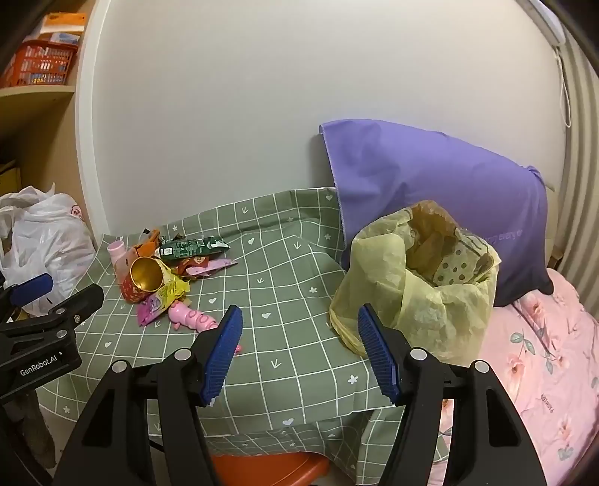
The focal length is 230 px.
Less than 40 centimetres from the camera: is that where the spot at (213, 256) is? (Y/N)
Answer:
N
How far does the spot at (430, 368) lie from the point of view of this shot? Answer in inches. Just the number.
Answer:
2.6
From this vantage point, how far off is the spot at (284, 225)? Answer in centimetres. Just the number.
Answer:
51.5
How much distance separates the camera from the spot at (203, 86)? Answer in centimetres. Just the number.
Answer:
38.5
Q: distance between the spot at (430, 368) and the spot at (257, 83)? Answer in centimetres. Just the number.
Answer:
55.5
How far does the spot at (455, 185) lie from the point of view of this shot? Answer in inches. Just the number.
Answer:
18.2
